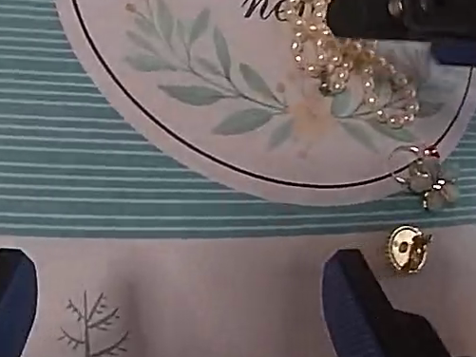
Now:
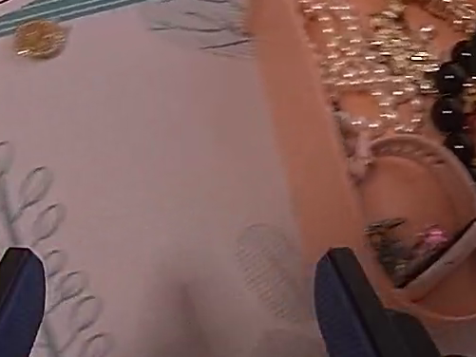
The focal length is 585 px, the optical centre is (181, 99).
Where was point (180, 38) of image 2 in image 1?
out of view
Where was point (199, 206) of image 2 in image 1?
out of view
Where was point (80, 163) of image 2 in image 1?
out of view
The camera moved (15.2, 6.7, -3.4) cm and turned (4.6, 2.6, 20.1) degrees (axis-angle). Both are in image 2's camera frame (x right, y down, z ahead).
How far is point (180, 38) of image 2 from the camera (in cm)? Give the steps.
Same point in image 1: out of view, so can't triangulate
Depth ≈ 25.0 cm
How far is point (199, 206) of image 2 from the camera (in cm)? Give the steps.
Same point in image 1: out of view, so can't triangulate
Depth ≈ 21.0 cm
